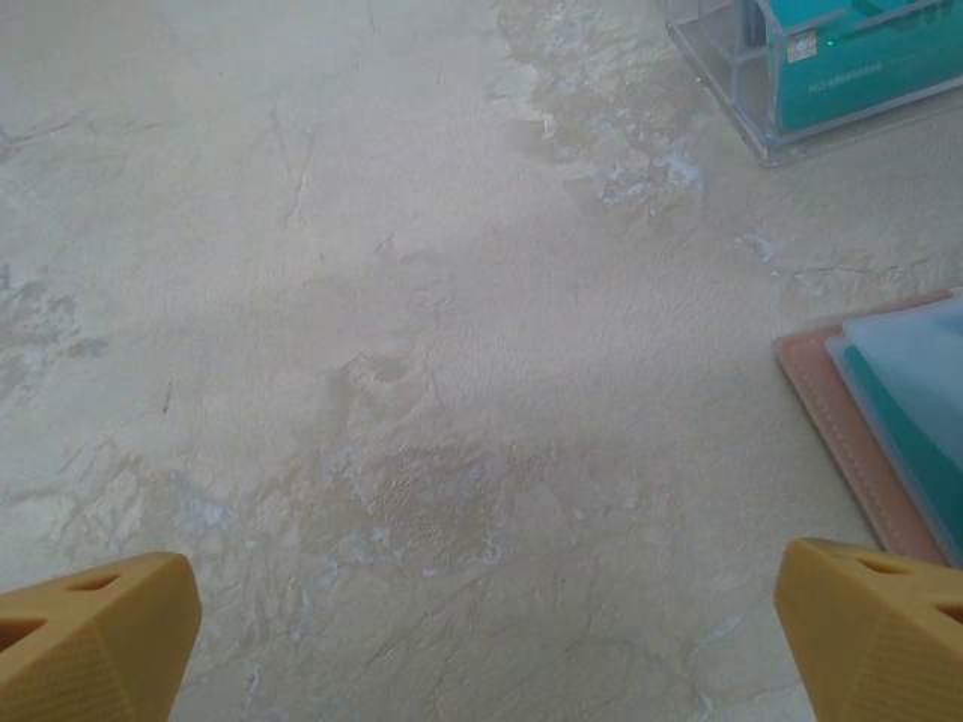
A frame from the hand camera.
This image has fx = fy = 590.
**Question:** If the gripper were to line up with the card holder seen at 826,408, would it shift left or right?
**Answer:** Right.

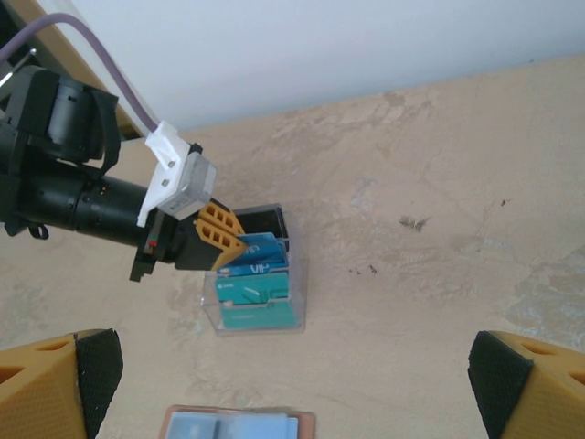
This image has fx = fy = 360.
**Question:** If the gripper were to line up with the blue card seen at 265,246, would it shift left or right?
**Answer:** Left.

